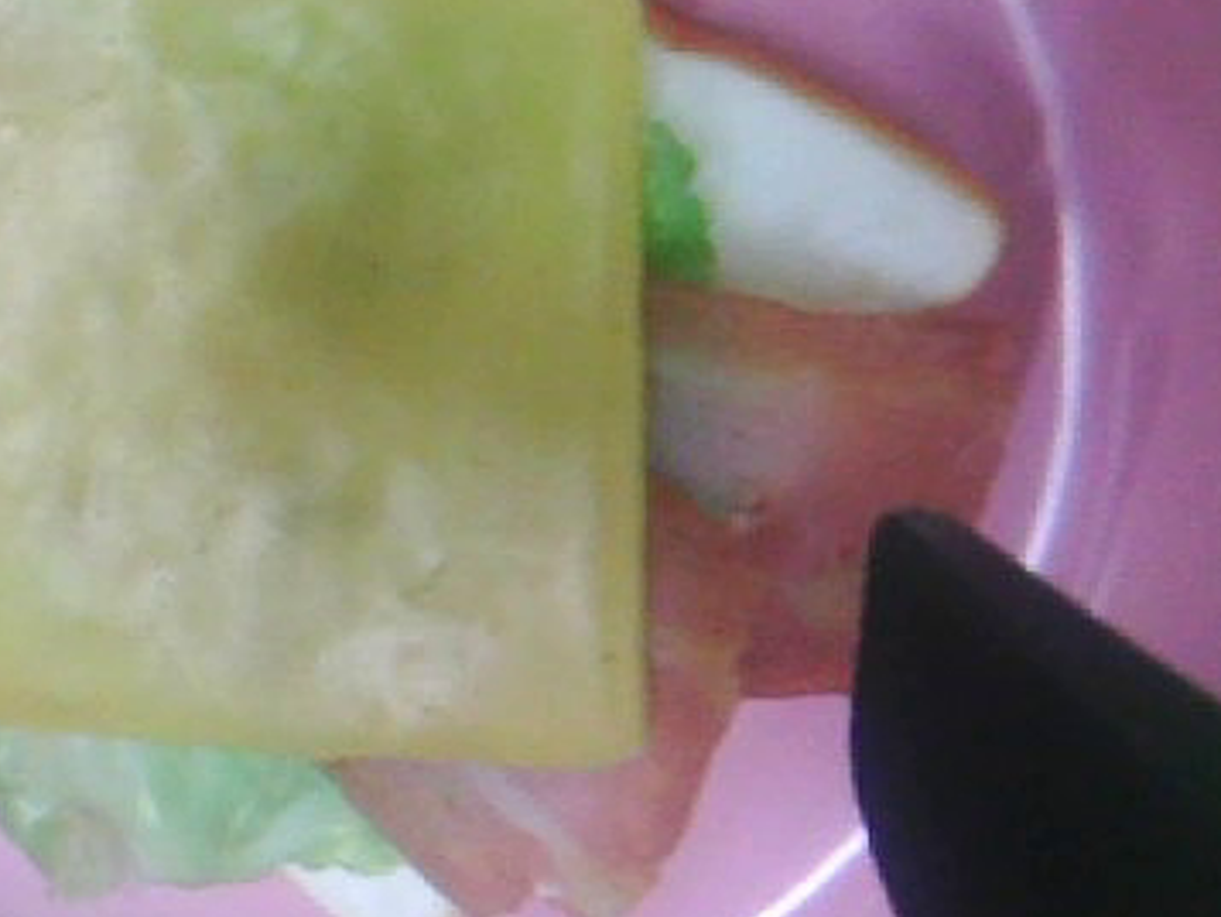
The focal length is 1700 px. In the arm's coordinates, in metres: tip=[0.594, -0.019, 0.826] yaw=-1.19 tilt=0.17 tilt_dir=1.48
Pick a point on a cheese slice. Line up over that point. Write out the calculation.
Cheese slice: pixel (237, 220)
Going straight down, the gripper lands at: (436, 405)
Offset right in the image ~ -0.020 m
Offset up in the image ~ 0.017 m
Image right, in the arm's axes = (cos(yaw), sin(yaw)) = (cos(-1.19), sin(-1.19)) = (0.372, -0.928)
Image up, in the arm's axes = (-sin(yaw), cos(yaw)) = (0.928, 0.372)
Move = offset right * image right + offset up * image up = -0.020 * (0.372, -0.928) + 0.017 * (0.928, 0.372) = (0.008, 0.025) m
New position = tip + move = (0.594, -0.019) + (0.008, 0.025) = (0.602, 0.006) m
Length of the move = sqrt(0.008**2 + 0.025**2) = 0.026 m
Lined up to begin with (within 0.02 m)? 0.026 >= 0.02, so no
